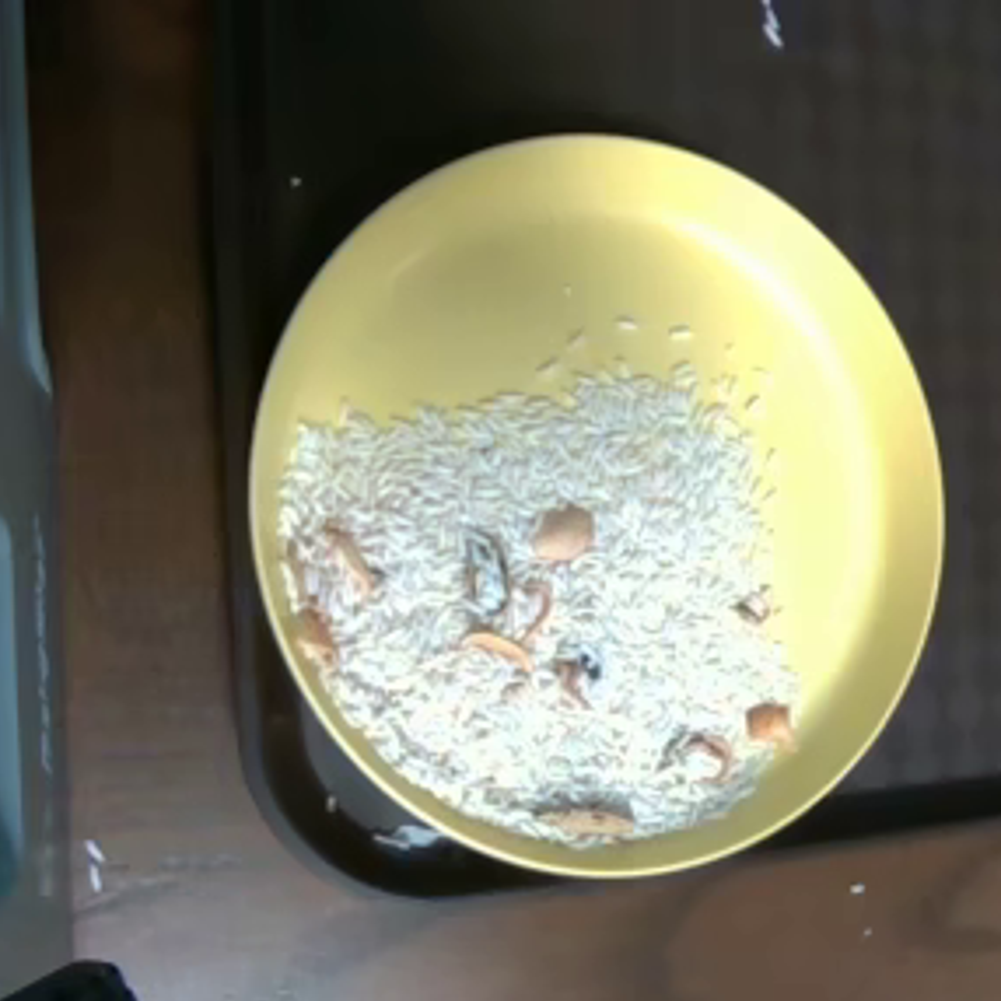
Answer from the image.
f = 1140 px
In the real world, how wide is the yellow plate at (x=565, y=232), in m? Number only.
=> 0.185
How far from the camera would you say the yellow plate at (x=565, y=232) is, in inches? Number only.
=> 11.5
